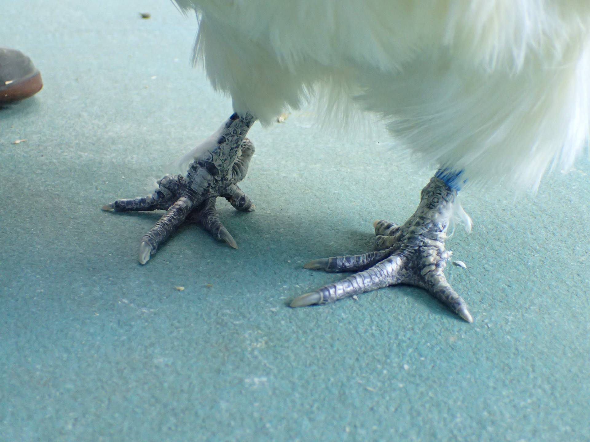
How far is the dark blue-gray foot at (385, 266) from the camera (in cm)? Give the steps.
Edges: (289, 302), (465, 302)
Real size: about 7.4 cm
Apparent size = 465 - 289 = 176 px
Focal length: about 780 px
Depth = focal length * real size / apparent size = 780 * 7.4 / 176 = 32.8 cm
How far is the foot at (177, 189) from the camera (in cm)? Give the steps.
Edges: (117, 212), (252, 116)
Real size: about 8.3 cm
Apparent size = sqrt((252 - 117)^2 + (212 - 116)^2) = 166 px
Depth = focal length * real size / apparent size = 780 * 8.3 / 166 = 39.0 cm
